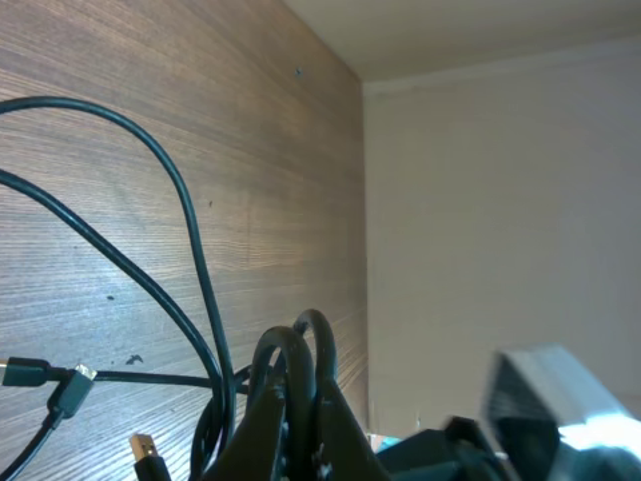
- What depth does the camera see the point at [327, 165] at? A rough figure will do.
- Close to 0.78 m.
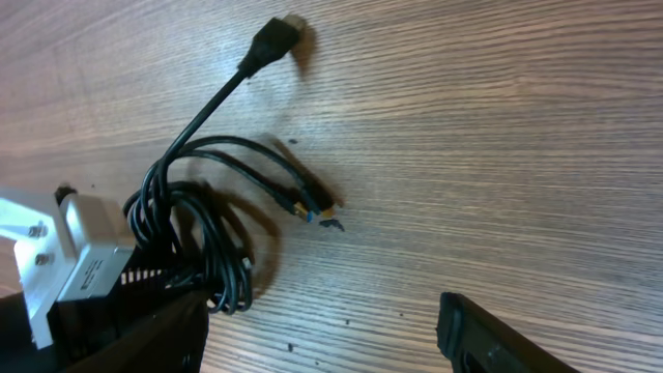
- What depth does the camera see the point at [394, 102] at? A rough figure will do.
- Close to 0.20 m.
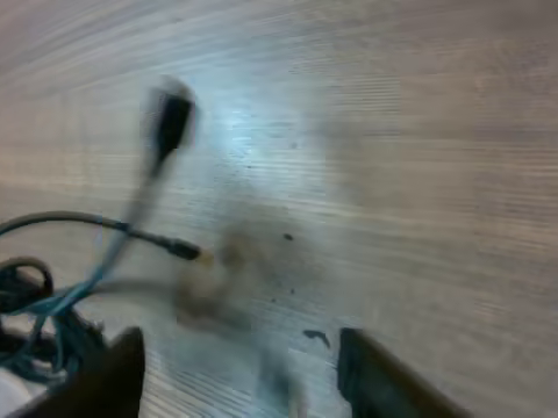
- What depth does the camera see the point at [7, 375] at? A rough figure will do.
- Close to 0.46 m.
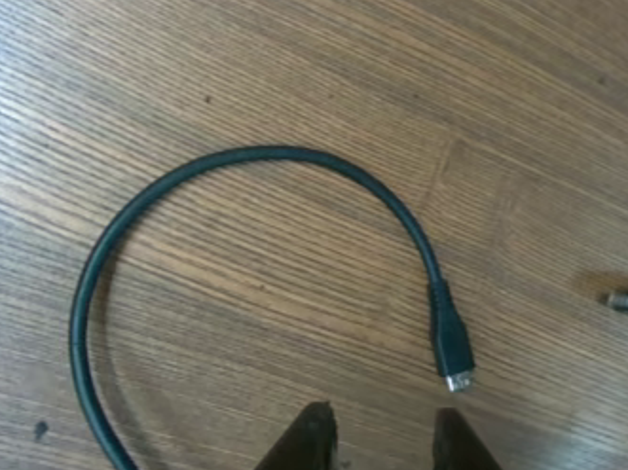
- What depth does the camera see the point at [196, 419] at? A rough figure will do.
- Close to 0.24 m.
